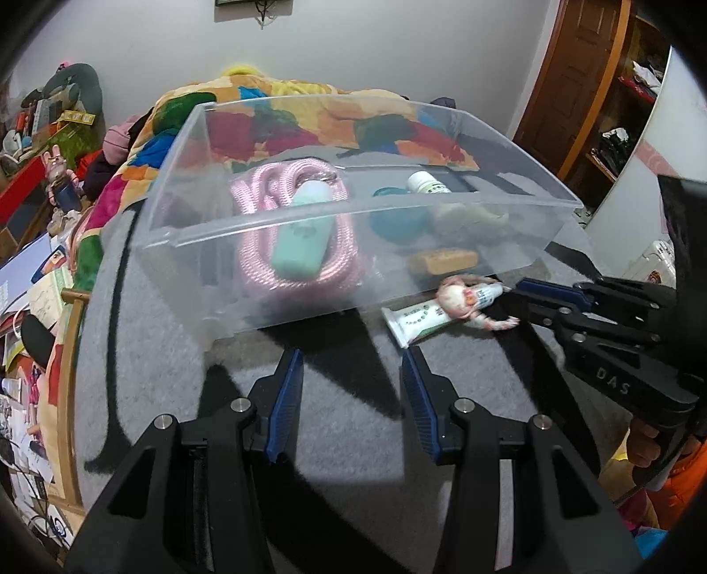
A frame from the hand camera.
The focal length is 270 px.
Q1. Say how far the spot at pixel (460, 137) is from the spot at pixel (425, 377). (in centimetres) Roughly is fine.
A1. 26 cm

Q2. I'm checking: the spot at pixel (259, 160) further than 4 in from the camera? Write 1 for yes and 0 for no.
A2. 1

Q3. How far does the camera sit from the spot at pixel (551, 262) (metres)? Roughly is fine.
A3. 0.21 m

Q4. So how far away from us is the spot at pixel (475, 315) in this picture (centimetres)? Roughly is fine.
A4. 14 cm

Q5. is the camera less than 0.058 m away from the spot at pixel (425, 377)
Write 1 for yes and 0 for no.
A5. 0

